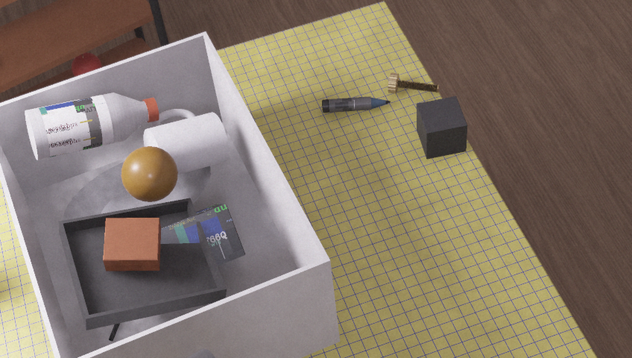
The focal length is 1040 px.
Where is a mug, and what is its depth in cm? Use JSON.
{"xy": [189, 139], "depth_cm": 128.4}
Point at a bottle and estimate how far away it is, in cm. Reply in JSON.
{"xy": [86, 123], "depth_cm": 126.9}
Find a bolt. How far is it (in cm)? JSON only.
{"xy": [409, 85], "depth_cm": 147.1}
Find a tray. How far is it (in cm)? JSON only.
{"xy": [139, 289], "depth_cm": 116.4}
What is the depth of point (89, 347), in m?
1.259
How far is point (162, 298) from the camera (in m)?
1.159
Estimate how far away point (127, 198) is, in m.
1.361
